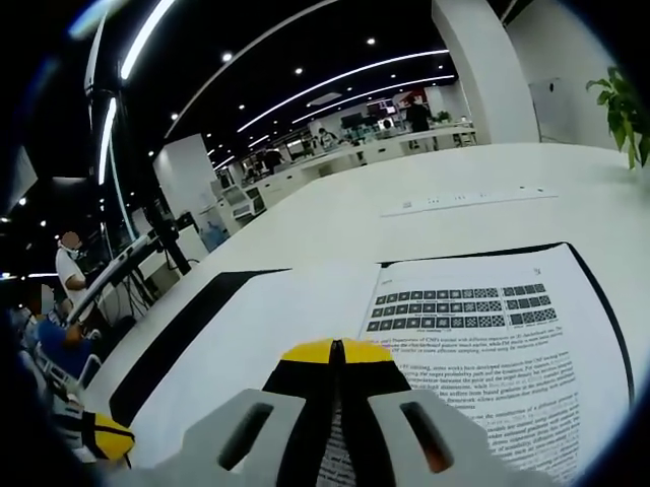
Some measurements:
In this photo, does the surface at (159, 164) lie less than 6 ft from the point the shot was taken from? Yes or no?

no

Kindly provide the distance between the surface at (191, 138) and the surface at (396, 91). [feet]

~18.3 ft

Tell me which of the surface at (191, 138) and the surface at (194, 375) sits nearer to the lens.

the surface at (194, 375)

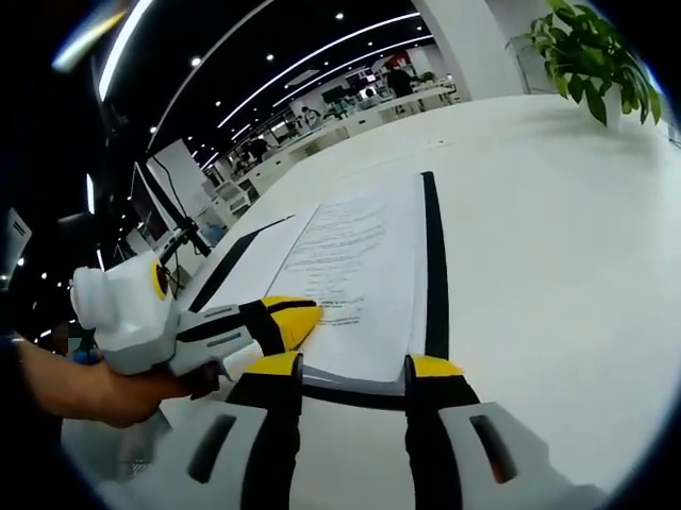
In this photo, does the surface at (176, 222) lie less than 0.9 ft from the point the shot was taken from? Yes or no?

no

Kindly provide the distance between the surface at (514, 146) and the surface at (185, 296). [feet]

~2.6 ft

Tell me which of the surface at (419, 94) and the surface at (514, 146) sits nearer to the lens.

the surface at (514, 146)

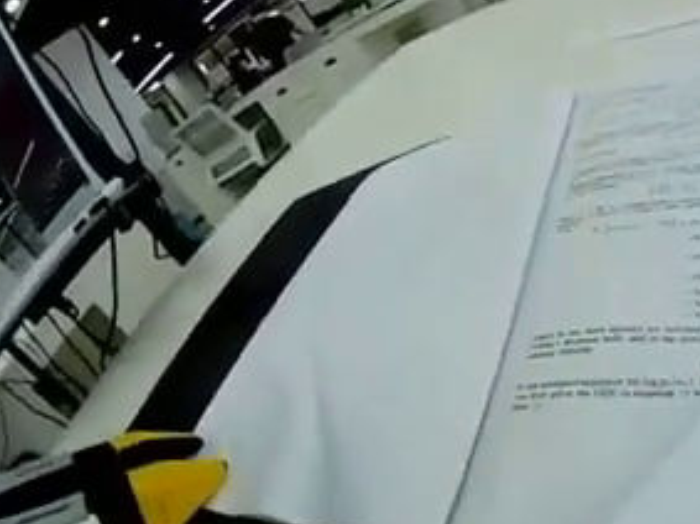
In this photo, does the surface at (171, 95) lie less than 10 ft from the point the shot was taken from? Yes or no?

no

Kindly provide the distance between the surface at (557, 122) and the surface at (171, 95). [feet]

~20.1 ft

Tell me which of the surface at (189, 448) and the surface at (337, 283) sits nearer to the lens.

the surface at (189, 448)

